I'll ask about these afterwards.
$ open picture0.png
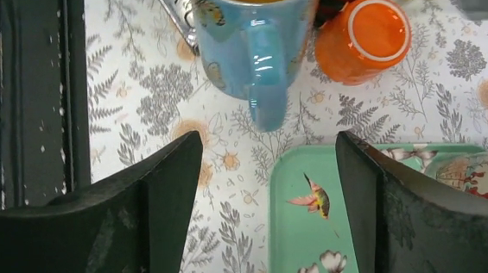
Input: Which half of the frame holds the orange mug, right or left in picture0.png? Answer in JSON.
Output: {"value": "right"}
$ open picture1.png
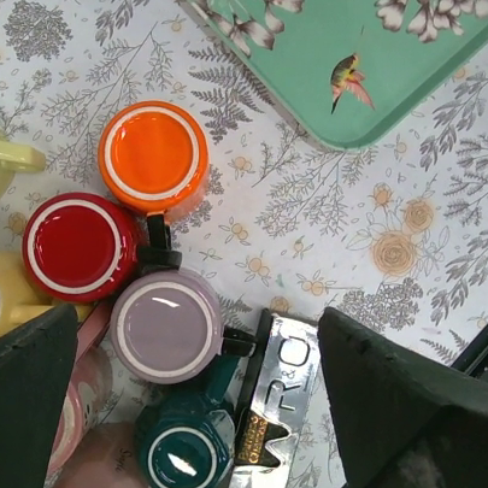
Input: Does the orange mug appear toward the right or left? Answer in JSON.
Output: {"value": "left"}
